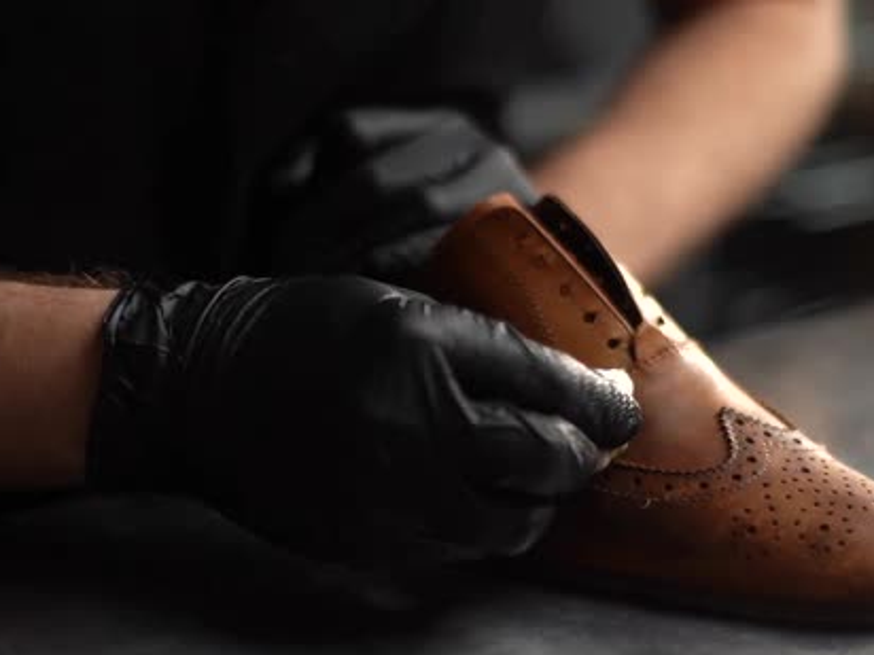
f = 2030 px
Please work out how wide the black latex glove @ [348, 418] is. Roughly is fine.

~9 cm

